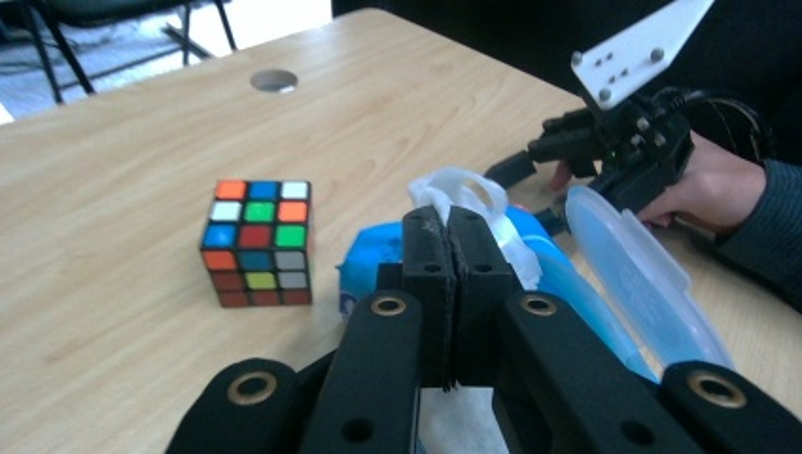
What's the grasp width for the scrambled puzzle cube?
about 5.7 centimeters
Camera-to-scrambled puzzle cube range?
about 22.2 centimeters
